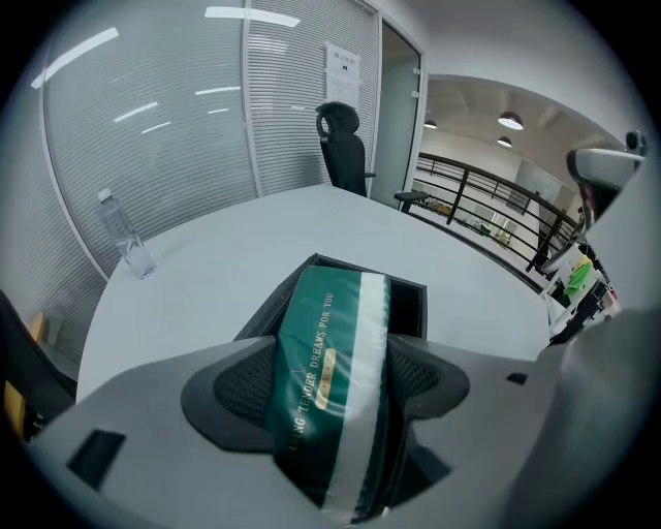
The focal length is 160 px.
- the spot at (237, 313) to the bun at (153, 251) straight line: not visible
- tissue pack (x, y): (328, 311)
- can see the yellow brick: false
